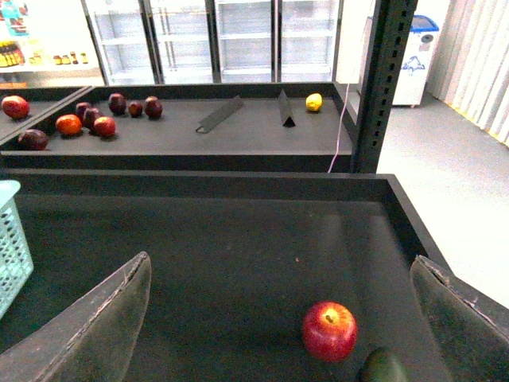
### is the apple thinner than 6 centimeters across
No.

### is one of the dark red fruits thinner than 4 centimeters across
No.

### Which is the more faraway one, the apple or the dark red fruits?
The dark red fruits.

